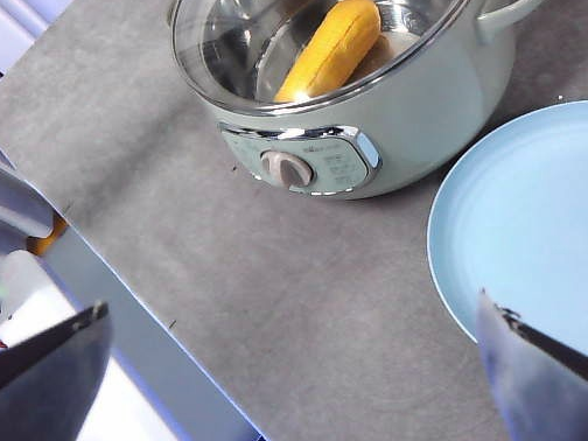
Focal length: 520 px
Guess how far the plate at (571, 230) is from the lens. Answer in cm. A rough figure will do. The range from the camera to the plate at (571, 230) is 36 cm.
Please report the distance between the lens and the corn at (328, 48). Answer in cm. A rough figure will do. Relative to the camera, the corn at (328, 48) sits at a depth of 41 cm.
Is the camera closer to the surface at (499, 39) than to the surface at (182, 29)? Yes.
At what distance from the camera does the surface at (469, 406) appear? Answer in cm. A rough figure will do. The distance between the lens and the surface at (469, 406) is 34 cm.
Please verify whether the lens is less than 30 cm from the surface at (112, 363). No.
If I'm looking through this camera, how far away is the surface at (564, 330)? Answer in cm. A rough figure will do. From the lens, the surface at (564, 330) is about 33 cm away.
Can you tell if the surface at (419, 119) is more than 20 cm away from the camera? Yes.
